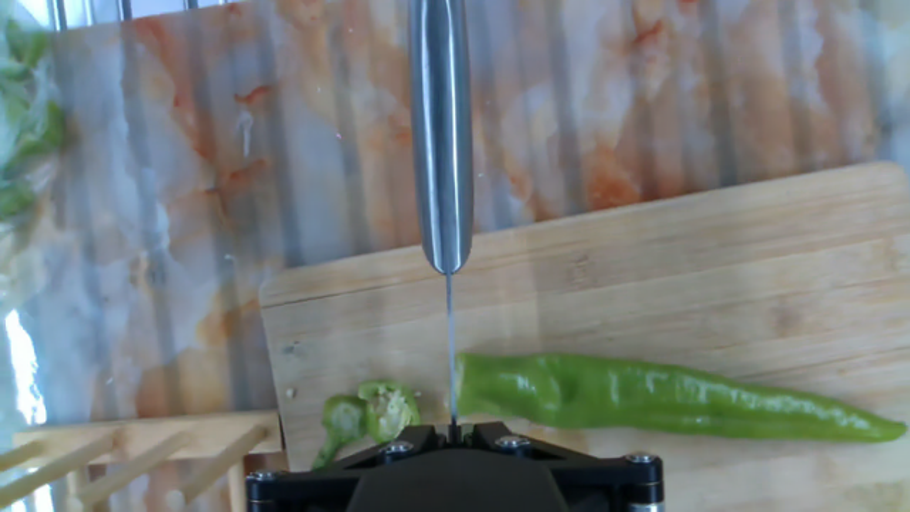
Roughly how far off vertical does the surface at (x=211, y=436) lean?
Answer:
~83°
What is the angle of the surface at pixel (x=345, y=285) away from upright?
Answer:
~90°
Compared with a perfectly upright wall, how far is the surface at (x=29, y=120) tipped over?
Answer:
~16°
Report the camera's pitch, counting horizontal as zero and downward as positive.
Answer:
~85°
